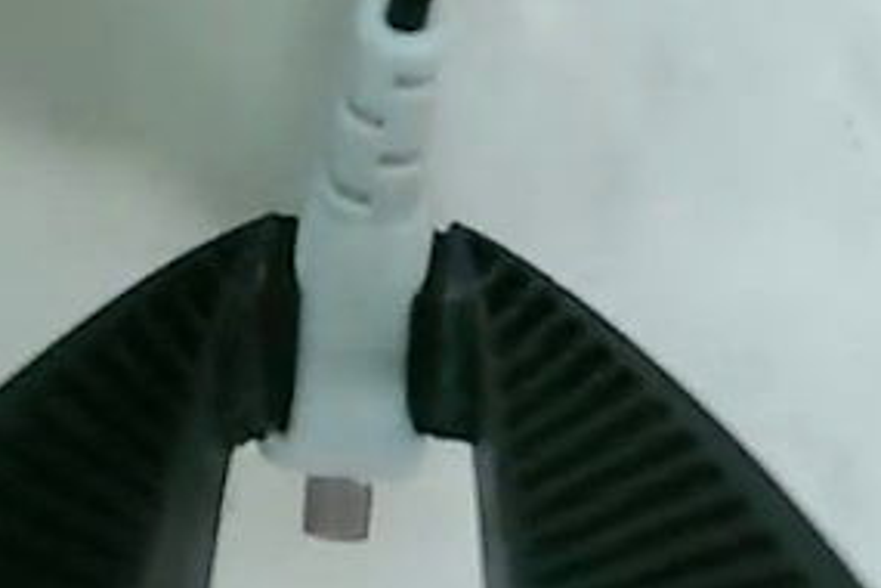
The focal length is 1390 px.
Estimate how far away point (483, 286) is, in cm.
12.1
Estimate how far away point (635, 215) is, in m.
0.13
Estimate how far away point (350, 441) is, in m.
0.13
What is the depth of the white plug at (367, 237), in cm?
12.7
